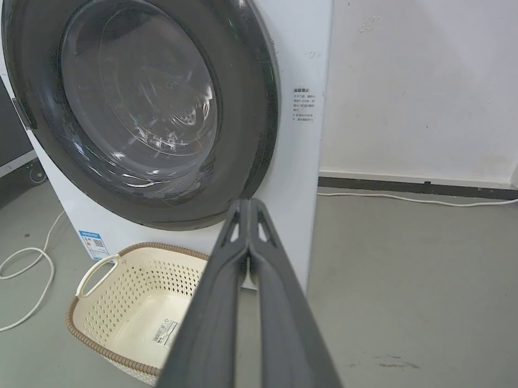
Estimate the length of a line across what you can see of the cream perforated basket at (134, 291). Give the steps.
Physical size ≈ 25.2 cm
Endpoints: (106, 358), (155, 243)
Size in the image = √((155 - 106)² + (358 - 243)²) = 125 px
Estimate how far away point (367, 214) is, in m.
0.886
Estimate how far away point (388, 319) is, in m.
0.581
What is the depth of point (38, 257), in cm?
83.5
